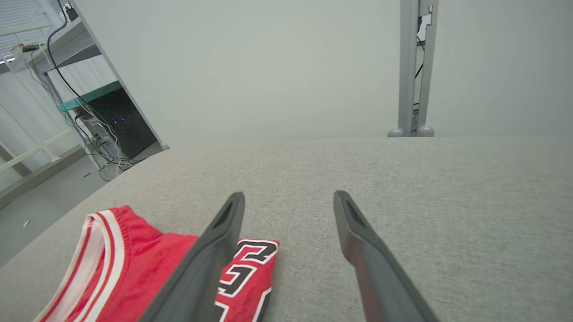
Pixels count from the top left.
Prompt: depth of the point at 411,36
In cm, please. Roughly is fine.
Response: 47

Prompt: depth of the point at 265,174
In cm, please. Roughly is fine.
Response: 34

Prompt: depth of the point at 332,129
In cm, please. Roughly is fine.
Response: 66

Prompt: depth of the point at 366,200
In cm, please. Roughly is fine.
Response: 23

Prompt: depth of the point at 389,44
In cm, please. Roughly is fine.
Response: 49

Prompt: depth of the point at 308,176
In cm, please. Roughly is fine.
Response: 30

